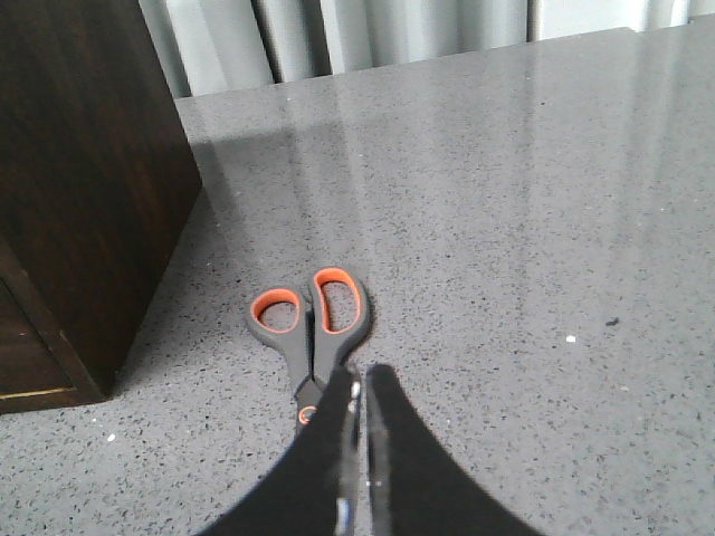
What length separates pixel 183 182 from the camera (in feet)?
1.551

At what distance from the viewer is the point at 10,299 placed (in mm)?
264

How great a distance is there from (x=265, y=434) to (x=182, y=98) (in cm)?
57.0

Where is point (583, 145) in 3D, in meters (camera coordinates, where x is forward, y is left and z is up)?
(0.471, -0.190, 0.095)

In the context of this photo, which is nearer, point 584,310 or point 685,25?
point 584,310

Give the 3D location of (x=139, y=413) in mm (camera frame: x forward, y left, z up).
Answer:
(304, 123, -87)

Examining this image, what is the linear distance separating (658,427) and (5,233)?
30.6 centimetres

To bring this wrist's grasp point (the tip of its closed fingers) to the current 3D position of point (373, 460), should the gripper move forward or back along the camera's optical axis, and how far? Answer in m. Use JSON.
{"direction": "back", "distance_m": 0.032}

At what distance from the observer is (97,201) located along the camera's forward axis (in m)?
0.324

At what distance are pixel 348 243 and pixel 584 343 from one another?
18.0 cm

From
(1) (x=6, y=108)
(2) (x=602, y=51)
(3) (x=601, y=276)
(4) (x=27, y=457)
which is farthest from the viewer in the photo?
(2) (x=602, y=51)

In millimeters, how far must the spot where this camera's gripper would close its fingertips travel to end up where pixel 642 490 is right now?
176

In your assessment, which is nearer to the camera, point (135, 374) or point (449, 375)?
point (449, 375)

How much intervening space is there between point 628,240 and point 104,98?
347mm

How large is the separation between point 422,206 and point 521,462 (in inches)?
9.06

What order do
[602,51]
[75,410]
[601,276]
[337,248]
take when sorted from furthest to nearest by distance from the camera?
1. [602,51]
2. [337,248]
3. [601,276]
4. [75,410]

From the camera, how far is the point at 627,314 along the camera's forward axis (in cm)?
31.0

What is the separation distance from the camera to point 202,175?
1.768ft

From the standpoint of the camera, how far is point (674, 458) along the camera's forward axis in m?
0.239

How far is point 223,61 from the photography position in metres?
0.708

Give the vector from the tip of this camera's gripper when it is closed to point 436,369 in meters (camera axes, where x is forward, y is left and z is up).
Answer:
(0.181, -0.040, -0.030)

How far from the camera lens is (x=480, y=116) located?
0.551 m

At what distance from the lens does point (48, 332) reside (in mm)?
278

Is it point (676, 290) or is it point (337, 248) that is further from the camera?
point (337, 248)

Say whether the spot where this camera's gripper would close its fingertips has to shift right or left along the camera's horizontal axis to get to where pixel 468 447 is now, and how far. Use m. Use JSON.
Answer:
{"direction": "right", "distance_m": 0.049}

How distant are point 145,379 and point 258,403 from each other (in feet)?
0.250

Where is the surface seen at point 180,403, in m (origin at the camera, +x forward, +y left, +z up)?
(0.306, 0.101, -0.082)
